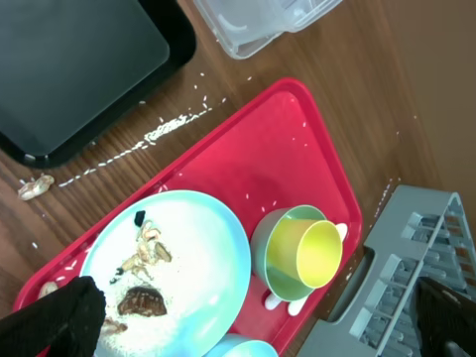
How far away along the pointing direction is the yellow-green cup @ (297,261) from the gripper fingertips? Tell me briefly. Approx. 19.0cm.
Operator question: is the light blue plate @ (195,221) on the right of the gripper? No
how much left or right till im lined up with the yellow-green cup @ (297,261)
Tell me briefly. Something like 4.3cm to the right.
What's the range from the camera to the light blue plate @ (195,221)? Tell me briefly. Somewhere near 34.3cm.
